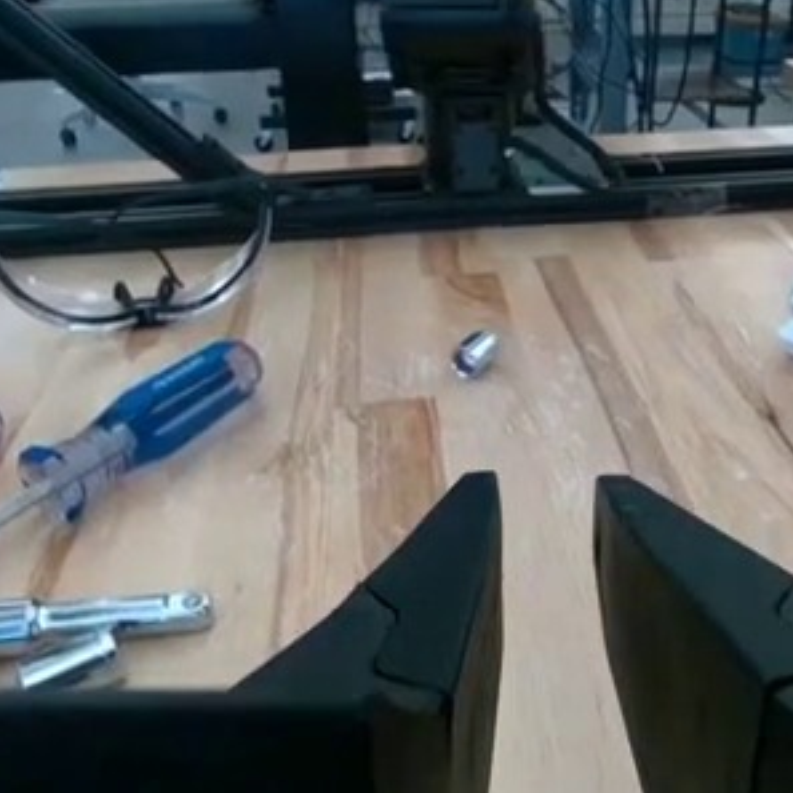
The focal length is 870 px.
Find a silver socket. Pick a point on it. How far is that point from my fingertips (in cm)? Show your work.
Where the fingertips would meet: pixel (555, 514), depth ≈ 10.9 cm
Silver socket: pixel (81, 660), depth ≈ 24.7 cm
Forward = object depth - fingertip depth = 24.7 - 10.9 = 13.8 cm
Right of the fingertips ≈ -12.2 cm
Down from the fingertips ≈ 6.6 cm
Straight-line distance = sqrt(forward^2 + right^2 + down^2) = sqrt(13.8^2 + (-12.2)^2 + 6.6^2) = 19.6 cm
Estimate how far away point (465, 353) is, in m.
0.407
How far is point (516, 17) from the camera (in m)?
0.484
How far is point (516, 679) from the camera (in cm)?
25.2
